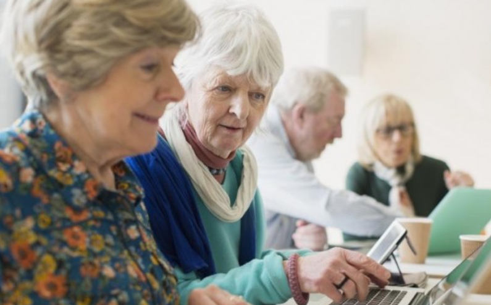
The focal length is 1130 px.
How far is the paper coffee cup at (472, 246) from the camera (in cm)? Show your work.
Edges: (459, 237), (488, 237)
Physical span ≈ 5.7 cm
Span in pixels = 488 − 459 = 29 px
Distance from the camera = focal length × physical span ÷ span in pixels = 1130 × 5.7 ÷ 29 = 222.1 cm
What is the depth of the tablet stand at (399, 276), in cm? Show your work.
Edges: (409, 238), (392, 284)
Physical span ≈ 8.4 cm
Span in pixels = √((409 − 392)² + (284 − 238)²) = 49 px
Distance from the camera = focal length × physical span ÷ span in pixels = 1130 × 8.4 ÷ 49 = 193.7 cm
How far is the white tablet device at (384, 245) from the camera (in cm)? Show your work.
Edges: (402, 225), (373, 260)
Physical span ≈ 7.8 cm
Span in pixels = √((402 − 373)² + (260 − 225)²) = 45 px
Distance from the camera = focal length × physical span ÷ span in pixels = 1130 × 7.8 ÷ 45 = 195.9 cm
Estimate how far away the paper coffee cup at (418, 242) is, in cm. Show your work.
Edges: (414, 217), (414, 263)
Physical span ≈ 9.5 cm
Span in pixels = 263 − 217 = 46 px
Distance from the camera = focal length × physical span ÷ span in pixels = 1130 × 9.5 ÷ 46 = 233.4 cm
